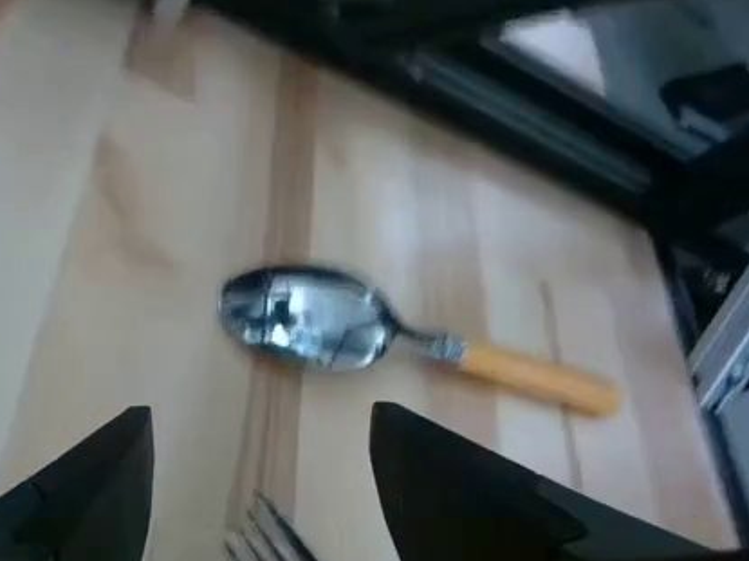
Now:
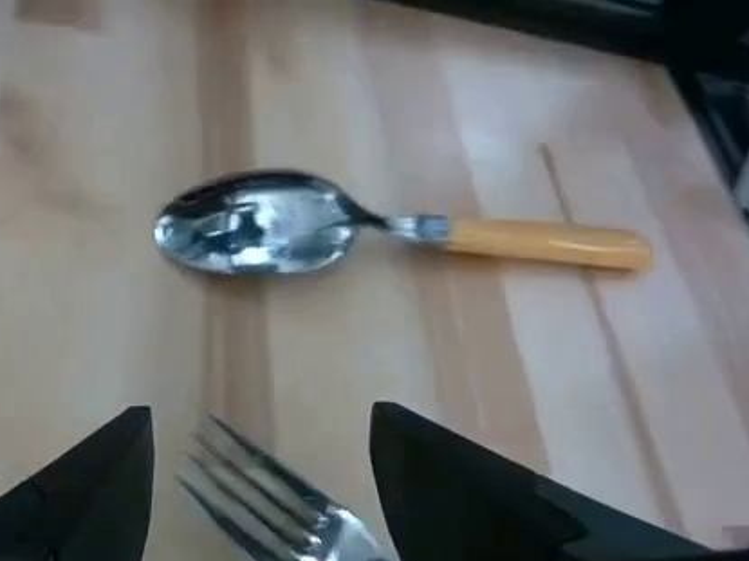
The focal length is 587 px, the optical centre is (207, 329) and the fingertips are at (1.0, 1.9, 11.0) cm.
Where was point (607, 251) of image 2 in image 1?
[583, 393]
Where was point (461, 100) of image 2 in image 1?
[484, 227]
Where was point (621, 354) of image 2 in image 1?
[581, 484]
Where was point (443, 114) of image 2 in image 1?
[469, 238]
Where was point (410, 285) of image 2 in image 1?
[423, 397]
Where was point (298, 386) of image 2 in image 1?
[320, 473]
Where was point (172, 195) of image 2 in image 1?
[237, 267]
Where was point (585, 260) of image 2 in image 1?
[565, 398]
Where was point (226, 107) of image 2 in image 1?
[291, 192]
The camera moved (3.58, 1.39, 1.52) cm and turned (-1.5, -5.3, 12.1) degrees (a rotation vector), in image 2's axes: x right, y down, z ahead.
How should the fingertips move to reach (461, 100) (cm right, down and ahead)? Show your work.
Same point in image 1: (484, 227)
Lens distortion: small
Corrected for the turn = (484, 227) rotated by (1.5, 5.3, -12.1) degrees = (524, 141)
Disparity in x = 524 − 461 = 63 px
Pixels from centre = 524 − 207 = 317 px
Depth = (focal length × move right − pixels from centre × move ahead) / disparity = (587 × 3.58 − 317 × 1.52) / 63 = (2101.46 − 481.84) / 63 = 1619.62 / 63 = 25.7 cm
Right of the camera ≈ 11.2 cm
Down from the camera ≈ -10.2 cm
Offset = (right, down, depth) − fingertips = (11.2, -10.2, 25.7) − (1.0, 1.9, 11.0) = (10.2, -12.1, 14.7) cm
Between the fingers? no
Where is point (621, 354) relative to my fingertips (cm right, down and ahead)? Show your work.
Same point in image 1: (581, 484)
Lens distortion: small
Corrected for the turn = (581, 484) rotated by (1.5, 5.3, -12.1) degrees = (685, 385)
Disparity in x = 685 − 621 = 64 px
Pixels from centre = 685 − 207 = 478 px
Depth = (focal length × move right − pixels from centre × move ahead) / disparity = (587 × 3.58 − 478 × 1.52) / 64 = (2101.46 − 726.56) / 64 = 1374.9 / 64 = 21.5 cm
Right of the camera ≈ 15.4 cm
Down from the camera ≈ 0.9 cm
Offset = (right, down, depth) − fingertips = (15.4, 0.9, 21.5) − (1.0, 1.9, 11.0) = (14.4, -1.0, 10.5) cm
Between the fingers? no
